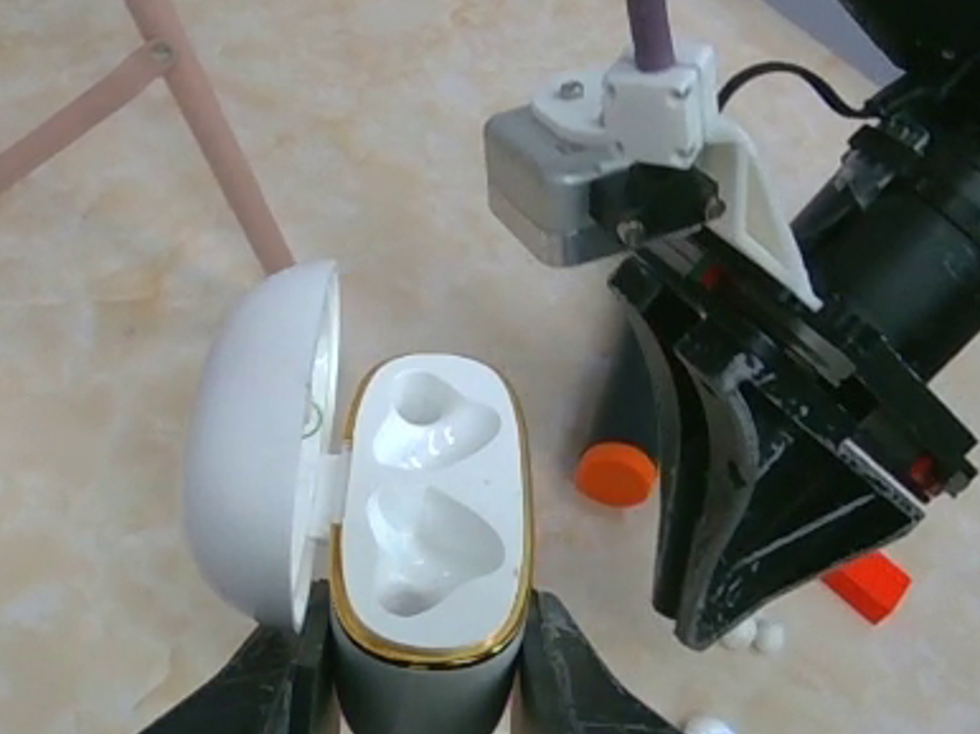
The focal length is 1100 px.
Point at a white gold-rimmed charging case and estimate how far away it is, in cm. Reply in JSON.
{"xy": [377, 501], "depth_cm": 12.6}
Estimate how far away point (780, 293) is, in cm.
26.2
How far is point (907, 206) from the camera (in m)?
0.272
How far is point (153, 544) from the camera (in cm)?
41.3
